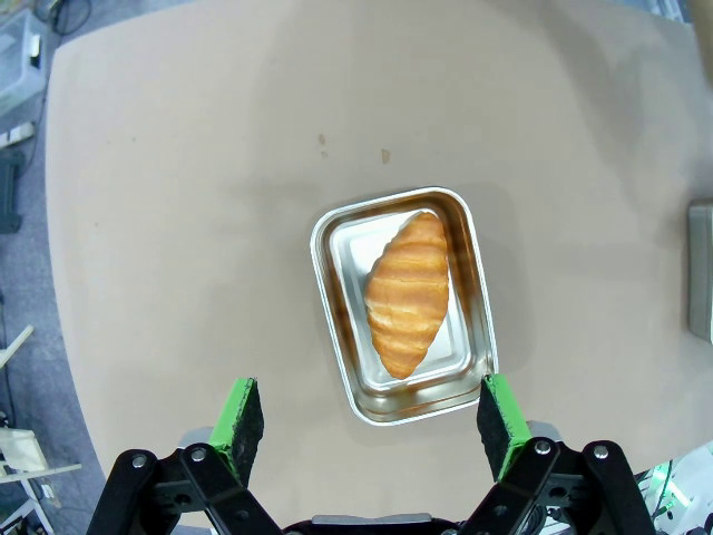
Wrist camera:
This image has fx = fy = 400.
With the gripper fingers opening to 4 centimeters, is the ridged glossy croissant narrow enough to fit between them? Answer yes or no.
no
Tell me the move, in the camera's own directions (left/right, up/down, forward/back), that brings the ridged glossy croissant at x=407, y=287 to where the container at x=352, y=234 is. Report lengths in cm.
left 4.4 centimeters, then up 4.5 centimeters, then forward 3.5 centimeters
